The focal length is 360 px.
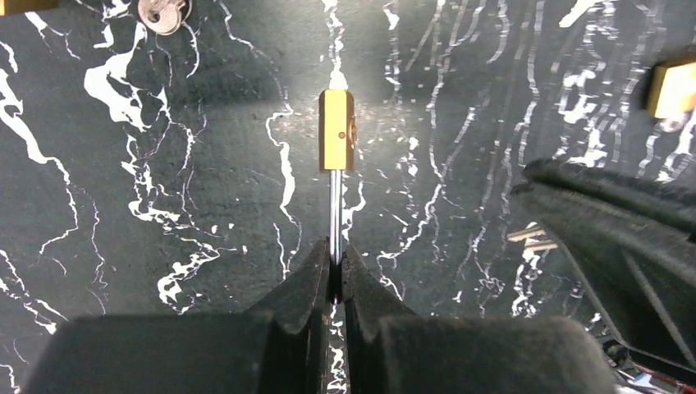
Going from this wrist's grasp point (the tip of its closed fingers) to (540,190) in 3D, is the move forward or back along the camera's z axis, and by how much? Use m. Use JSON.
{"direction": "back", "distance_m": 0.027}

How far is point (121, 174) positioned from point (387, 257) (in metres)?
0.21

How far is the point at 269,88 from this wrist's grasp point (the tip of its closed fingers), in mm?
113

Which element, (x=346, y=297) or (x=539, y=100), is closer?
(x=346, y=297)

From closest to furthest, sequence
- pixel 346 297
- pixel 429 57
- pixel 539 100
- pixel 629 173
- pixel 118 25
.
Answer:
1. pixel 346 297
2. pixel 118 25
3. pixel 429 57
4. pixel 539 100
5. pixel 629 173

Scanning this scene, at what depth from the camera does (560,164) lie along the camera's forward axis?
4.98 inches

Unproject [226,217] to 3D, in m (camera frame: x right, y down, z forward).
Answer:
(-0.081, 0.012, 0.250)

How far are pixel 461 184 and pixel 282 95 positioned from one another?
0.513 feet

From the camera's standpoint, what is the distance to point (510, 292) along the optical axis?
374mm

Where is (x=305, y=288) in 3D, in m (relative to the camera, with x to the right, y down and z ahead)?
(-0.009, 0.022, 0.090)

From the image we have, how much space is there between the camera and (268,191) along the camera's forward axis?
0.25 meters

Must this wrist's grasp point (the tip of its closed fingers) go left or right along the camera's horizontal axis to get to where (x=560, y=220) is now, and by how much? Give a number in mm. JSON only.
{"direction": "right", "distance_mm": 77}

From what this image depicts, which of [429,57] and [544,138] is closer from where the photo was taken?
[429,57]

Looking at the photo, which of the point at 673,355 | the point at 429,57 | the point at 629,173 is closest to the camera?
the point at 673,355

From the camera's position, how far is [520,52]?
23.6 centimetres

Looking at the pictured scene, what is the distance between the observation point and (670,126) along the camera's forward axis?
0.955 feet

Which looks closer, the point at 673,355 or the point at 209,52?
the point at 673,355

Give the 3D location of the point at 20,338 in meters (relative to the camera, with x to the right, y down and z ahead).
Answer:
(-0.242, 0.104, 0.265)

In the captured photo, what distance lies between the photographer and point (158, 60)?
19.1cm

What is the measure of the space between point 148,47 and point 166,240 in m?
0.13

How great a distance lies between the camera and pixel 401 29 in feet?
0.69

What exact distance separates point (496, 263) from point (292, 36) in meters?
0.28

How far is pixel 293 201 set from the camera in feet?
0.84

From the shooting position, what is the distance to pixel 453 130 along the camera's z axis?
0.840 feet

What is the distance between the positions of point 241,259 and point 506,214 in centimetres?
22.9

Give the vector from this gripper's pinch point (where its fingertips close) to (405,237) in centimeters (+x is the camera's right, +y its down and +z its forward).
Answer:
(5.6, 1.4, 14.9)

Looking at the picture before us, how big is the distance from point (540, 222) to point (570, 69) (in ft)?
0.60
